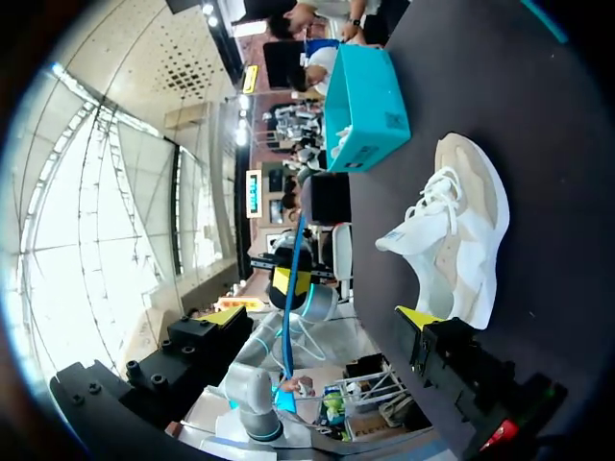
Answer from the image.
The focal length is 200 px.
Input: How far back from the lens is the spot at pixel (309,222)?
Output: Around 1.94 meters.
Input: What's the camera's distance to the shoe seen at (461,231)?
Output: Around 0.19 meters.
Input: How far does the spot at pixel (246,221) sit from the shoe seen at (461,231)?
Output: Around 7.50 meters.
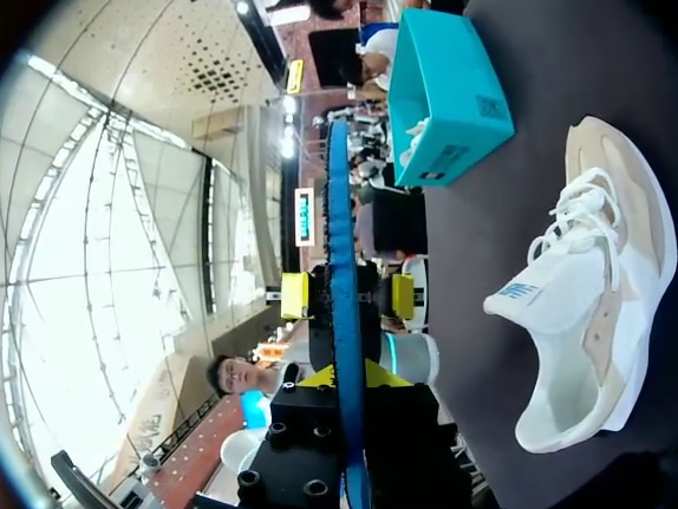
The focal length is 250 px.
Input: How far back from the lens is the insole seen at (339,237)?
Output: Around 0.08 meters.
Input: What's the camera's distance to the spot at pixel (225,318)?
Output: Around 6.13 meters.
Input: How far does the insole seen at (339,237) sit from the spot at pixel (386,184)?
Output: Around 2.70 meters.
